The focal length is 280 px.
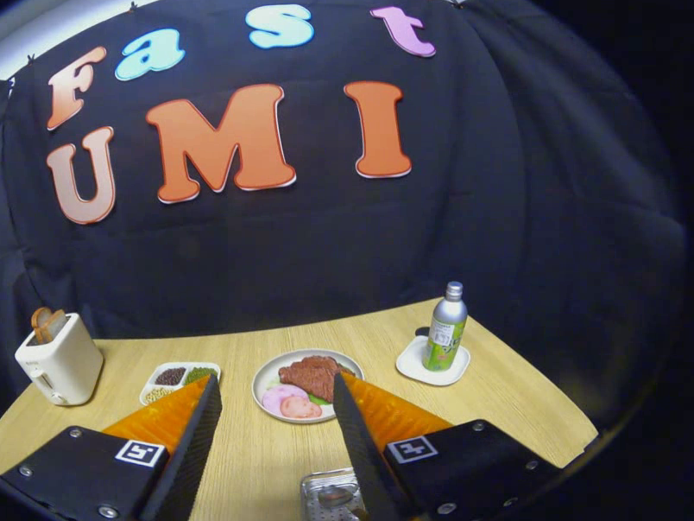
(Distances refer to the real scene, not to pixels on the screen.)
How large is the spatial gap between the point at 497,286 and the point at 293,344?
737 mm

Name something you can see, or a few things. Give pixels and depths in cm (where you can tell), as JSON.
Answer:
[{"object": "wire cutlery holder", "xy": [321, 507]}, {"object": "plate", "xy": [269, 373], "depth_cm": 50.2}, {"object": "divided tray", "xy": [160, 379], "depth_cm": 46.1}, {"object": "toaster", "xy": [62, 365], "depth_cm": 30.0}, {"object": "saucer", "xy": [412, 365], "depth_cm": 51.8}, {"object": "table", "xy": [252, 467], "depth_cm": 29.0}]

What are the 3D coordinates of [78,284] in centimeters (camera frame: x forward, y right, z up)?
(65.4, -92.3, -10.0)

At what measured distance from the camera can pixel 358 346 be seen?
60.5 centimetres

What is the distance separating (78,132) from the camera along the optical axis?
19.08 inches

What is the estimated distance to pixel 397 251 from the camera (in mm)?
803

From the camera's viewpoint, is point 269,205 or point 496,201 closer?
point 269,205

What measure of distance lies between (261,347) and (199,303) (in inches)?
11.40

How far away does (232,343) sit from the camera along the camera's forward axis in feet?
2.079

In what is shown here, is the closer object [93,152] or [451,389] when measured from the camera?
[451,389]

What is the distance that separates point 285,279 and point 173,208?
386 mm

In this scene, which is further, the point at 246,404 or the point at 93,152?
the point at 93,152

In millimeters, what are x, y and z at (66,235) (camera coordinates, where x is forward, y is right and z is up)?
(591, -911, 104)

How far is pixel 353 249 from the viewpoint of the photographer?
30.57 inches

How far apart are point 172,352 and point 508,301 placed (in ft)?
3.704

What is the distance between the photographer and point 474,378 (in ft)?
1.517

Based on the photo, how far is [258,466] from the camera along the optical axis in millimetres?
294

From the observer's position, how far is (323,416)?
384mm
